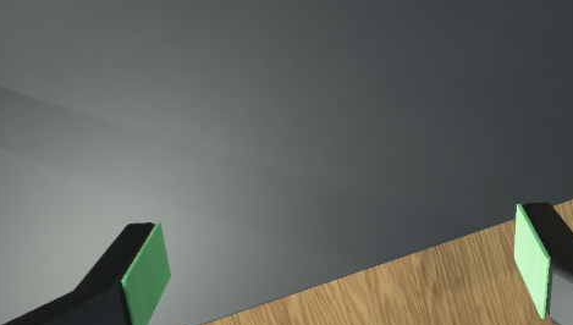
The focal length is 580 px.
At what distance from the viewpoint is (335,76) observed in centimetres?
53.6

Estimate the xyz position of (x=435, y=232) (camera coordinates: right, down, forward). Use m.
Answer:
(0.152, 0.072, 0.582)

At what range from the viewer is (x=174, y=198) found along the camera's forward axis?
1.900 feet

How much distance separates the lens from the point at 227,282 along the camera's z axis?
1.985 ft

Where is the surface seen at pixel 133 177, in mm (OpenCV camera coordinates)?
(-140, 13, 574)

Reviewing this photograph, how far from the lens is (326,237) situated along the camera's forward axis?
587 millimetres

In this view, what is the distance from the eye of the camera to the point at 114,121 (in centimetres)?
55.7

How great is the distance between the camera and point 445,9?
51.3 cm

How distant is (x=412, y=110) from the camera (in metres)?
0.544

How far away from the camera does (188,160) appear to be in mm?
567

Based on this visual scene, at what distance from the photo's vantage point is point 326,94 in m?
0.542
